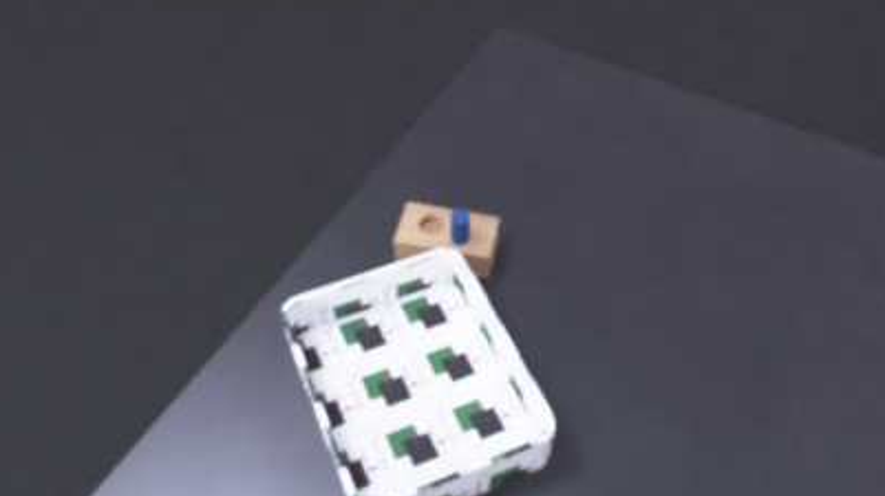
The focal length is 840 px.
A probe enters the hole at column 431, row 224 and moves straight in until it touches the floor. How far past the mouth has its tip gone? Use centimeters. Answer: 0.9
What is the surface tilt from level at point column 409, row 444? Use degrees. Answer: 0
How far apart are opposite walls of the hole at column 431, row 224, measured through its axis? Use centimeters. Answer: 2.1
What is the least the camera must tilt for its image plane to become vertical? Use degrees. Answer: 50
